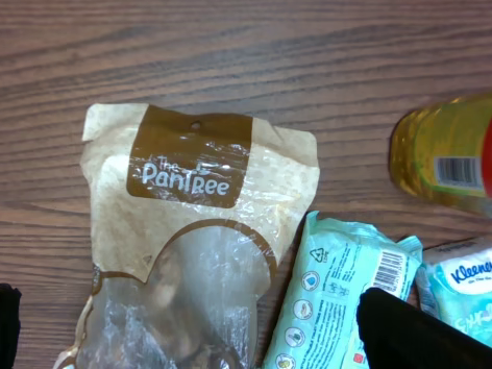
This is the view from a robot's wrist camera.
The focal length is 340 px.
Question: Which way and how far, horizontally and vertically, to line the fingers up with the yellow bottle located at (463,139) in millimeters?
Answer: 131 right, 21 up

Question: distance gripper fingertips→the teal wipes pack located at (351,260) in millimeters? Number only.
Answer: 157

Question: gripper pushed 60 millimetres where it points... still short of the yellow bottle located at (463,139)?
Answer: Yep

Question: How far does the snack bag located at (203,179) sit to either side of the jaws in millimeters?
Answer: 3 right

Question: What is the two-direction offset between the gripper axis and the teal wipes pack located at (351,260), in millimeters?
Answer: 98 right, 65 down

